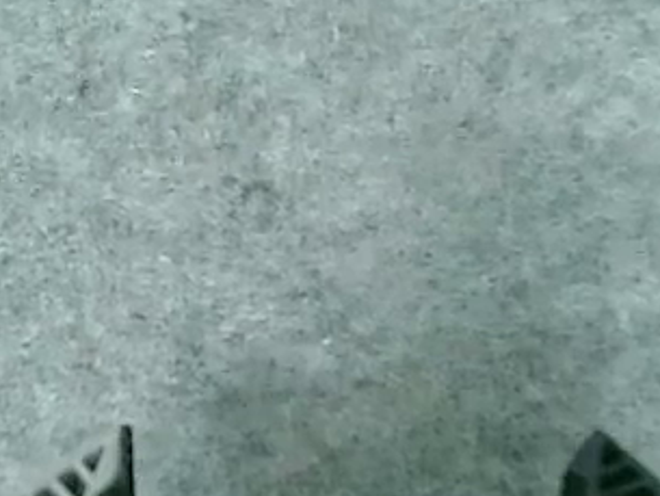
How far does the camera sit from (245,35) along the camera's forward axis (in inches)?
8.88

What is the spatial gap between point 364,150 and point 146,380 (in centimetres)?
6.7

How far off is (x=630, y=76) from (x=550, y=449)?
8.4 centimetres

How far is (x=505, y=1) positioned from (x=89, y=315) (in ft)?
0.38

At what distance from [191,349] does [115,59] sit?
7.7 centimetres

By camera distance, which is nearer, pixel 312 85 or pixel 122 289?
pixel 122 289

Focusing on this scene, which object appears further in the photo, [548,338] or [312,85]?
[312,85]

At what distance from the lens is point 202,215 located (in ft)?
0.67

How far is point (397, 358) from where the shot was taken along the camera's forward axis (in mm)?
185

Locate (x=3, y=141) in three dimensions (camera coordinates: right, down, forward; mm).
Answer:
(-73, -24, 214)

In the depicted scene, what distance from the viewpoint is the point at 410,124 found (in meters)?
0.21

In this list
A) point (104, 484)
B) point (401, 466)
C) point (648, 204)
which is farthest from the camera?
point (648, 204)

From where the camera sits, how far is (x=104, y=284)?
7.69 inches

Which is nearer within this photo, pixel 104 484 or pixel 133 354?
pixel 104 484

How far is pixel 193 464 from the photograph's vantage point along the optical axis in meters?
0.18

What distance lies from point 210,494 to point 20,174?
0.09 metres

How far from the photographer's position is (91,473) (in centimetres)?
11.0

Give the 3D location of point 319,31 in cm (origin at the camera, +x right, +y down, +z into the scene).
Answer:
(-0.3, -4.9, 22.5)

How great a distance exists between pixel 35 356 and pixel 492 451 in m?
0.09

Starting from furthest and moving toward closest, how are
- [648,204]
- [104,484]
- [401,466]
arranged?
[648,204] > [401,466] > [104,484]

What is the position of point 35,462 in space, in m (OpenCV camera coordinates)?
(-0.055, 0.040, 0.178)

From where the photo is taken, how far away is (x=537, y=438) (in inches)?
6.98

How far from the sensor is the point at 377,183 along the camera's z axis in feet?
0.67
